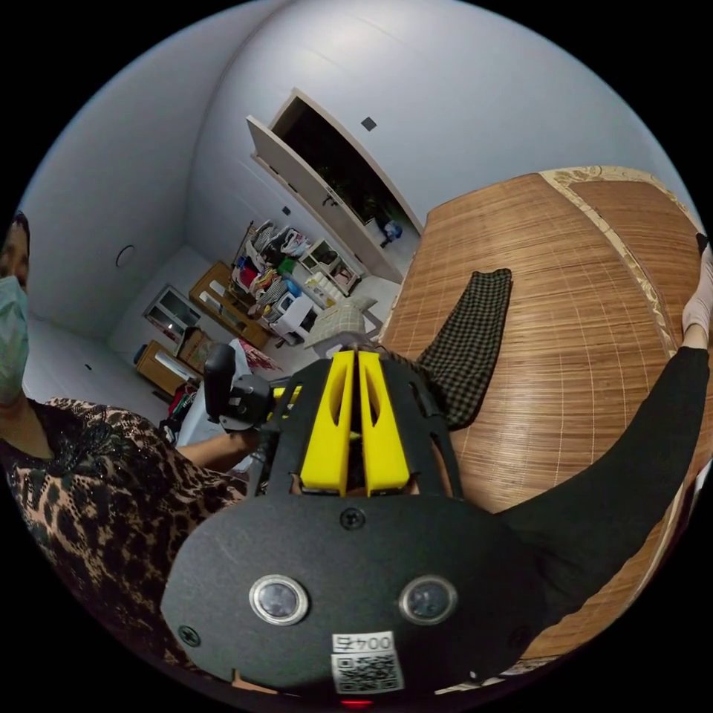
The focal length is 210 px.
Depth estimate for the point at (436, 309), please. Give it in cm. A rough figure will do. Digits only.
61

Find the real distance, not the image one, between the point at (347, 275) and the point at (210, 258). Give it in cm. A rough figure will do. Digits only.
386

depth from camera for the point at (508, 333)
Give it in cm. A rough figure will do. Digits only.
41

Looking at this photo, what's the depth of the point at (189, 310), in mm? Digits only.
3868

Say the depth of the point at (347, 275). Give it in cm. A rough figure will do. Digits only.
271

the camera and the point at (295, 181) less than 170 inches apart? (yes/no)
Yes.

